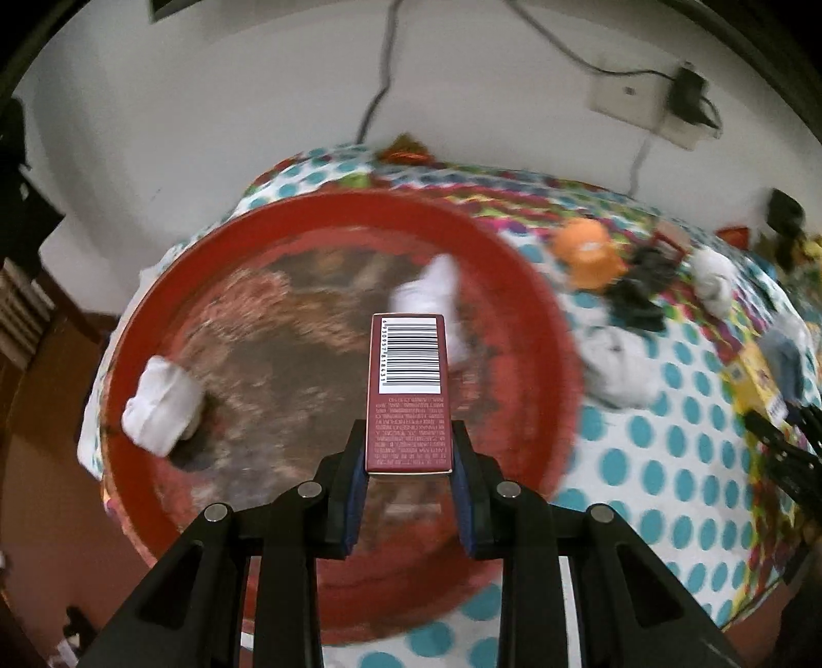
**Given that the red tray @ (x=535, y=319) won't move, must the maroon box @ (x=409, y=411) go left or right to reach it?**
right

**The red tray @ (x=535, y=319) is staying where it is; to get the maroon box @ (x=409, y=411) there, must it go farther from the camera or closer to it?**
farther

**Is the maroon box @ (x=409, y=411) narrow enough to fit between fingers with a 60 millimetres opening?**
yes

